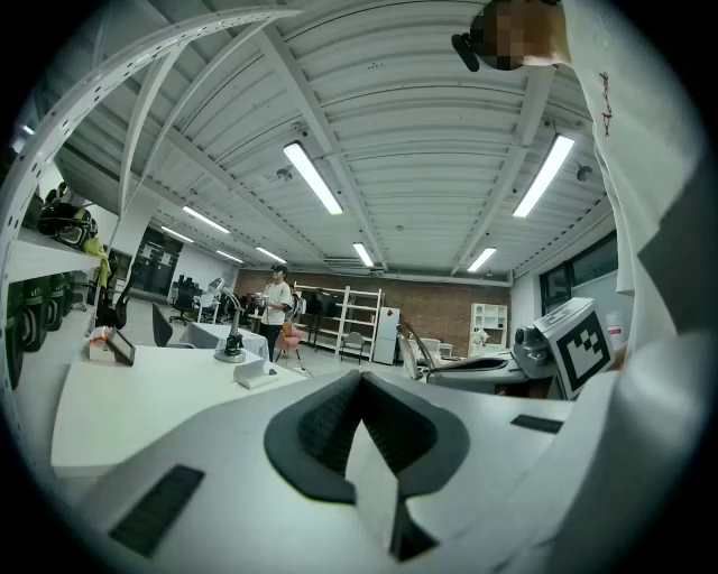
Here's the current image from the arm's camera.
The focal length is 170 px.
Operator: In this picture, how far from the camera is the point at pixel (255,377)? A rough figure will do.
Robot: 2 feet.
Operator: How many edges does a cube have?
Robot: A cube has twelve edges.
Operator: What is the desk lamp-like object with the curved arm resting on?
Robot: It is on a white table.
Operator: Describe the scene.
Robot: A fisheye view shows a large, bright indoor workspace with white tables, shelves and a ribbed white ceiling with long lights. Someone in a white top is close by on the right, and another person stands further back near a table. A dark gripper is at the bottom of the view.
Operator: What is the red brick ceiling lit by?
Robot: The ceiling is white and ribbed, not red brick, and it's lit by long white lights.
